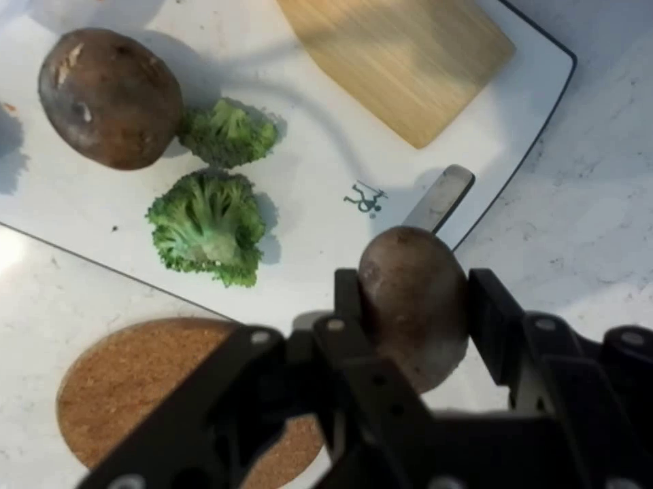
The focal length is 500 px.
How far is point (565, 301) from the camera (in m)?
0.318
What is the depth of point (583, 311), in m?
0.323
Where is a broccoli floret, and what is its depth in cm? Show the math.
Pixel: (209, 227)
Edge pixels: (149, 207), (262, 238)
Size in the image = sqrt((262 - 149)^2 + (238 - 207)^2) = 117 px
Actual size: about 5.4 cm
Depth = focal length * actual size / size in the image = 500 * 5.4 / 117 = 23.1 cm
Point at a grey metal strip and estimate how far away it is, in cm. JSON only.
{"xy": [443, 197], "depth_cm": 26.4}
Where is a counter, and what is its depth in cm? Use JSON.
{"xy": [629, 315], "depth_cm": 32.8}
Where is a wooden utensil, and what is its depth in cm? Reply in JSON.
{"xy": [405, 68], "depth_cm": 21.8}
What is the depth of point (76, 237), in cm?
25.7
